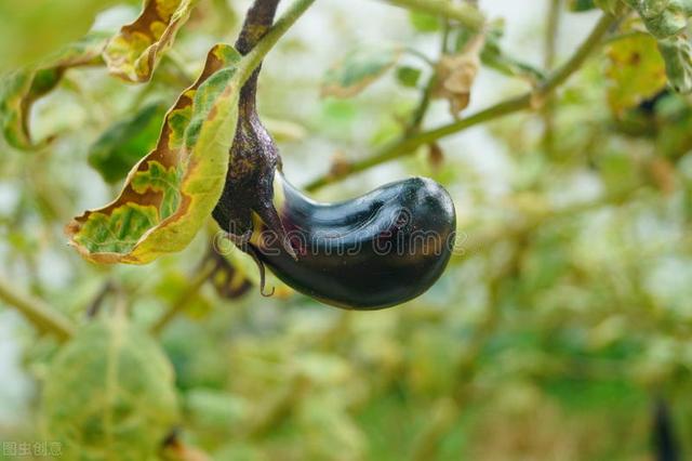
The width of the eggplant at [362, 244] is 55 mm.
The estimated depth of the eggplant at [362, 244] from the camera is 613 mm.
The leaf at [170, 174] has a depth from the camera of 587 mm.
